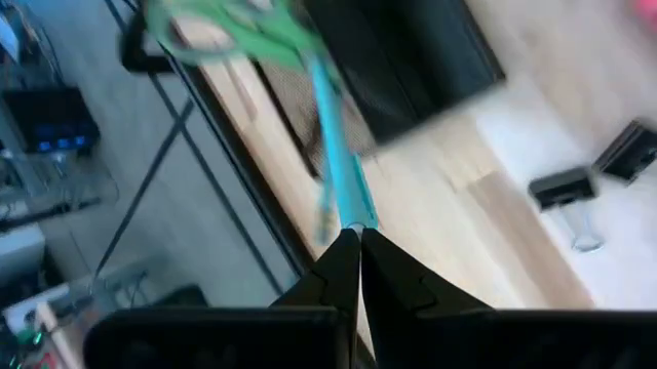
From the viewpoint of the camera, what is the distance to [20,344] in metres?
2.135

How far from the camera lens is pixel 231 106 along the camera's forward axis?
390mm

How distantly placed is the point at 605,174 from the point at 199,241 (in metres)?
2.356

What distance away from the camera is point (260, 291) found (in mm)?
1996

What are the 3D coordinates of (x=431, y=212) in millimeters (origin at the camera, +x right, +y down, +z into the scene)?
(84, 21, 277)

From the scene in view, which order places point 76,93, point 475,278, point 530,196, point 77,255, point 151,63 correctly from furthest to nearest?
point 77,255 > point 76,93 > point 151,63 > point 475,278 > point 530,196

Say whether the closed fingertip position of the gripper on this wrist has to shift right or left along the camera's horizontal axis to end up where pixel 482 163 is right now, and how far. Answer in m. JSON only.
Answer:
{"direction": "right", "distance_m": 0.101}

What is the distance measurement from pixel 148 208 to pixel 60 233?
177.3 cm

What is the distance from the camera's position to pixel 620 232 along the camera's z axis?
205 mm

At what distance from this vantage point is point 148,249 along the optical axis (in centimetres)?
281.6

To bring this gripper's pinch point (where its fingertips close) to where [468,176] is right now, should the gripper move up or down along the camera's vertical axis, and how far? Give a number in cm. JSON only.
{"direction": "up", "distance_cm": 2.7}

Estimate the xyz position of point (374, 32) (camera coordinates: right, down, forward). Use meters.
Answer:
(0.032, -0.113, 0.241)

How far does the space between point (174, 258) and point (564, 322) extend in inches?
113.90

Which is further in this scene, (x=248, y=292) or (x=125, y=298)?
(x=125, y=298)

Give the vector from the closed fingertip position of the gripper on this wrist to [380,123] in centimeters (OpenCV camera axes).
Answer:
(2.9, -7.0, 15.4)

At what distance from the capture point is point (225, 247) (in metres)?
2.087

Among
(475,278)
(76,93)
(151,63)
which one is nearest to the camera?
(475,278)

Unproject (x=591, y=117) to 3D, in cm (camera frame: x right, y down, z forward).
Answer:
(15.6, -4.2, 19.7)

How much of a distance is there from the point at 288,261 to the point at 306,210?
0.223 feet

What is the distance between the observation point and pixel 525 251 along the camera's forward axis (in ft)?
0.792

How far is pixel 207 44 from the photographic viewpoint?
38.4 cm

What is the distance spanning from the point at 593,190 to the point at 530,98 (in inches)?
2.72

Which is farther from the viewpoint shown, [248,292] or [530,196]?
[248,292]

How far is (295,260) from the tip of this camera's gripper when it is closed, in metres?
0.279

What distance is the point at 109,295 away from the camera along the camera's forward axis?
8.085ft

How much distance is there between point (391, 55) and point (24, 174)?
3.649 m

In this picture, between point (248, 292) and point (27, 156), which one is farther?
point (27, 156)
